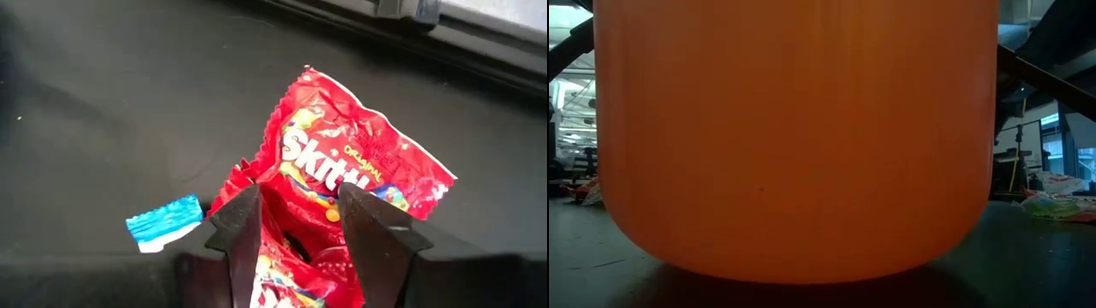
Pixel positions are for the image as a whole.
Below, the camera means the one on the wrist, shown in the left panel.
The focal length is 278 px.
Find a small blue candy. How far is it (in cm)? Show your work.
Position in the image: (164, 218)
Edges: (134, 238), (203, 211)
Size in the image = sqrt((203 - 134)^2 + (238 - 211)^2) = 74 px
Real size ≈ 3.2 cm
Distance from the camera = focal length * real size / size in the image = 278 * 3.2 / 74 = 12.0 cm
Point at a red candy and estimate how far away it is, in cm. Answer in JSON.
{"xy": [359, 135], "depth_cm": 11.5}
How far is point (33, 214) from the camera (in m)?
0.135
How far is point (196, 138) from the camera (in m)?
0.139
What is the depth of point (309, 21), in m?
0.151
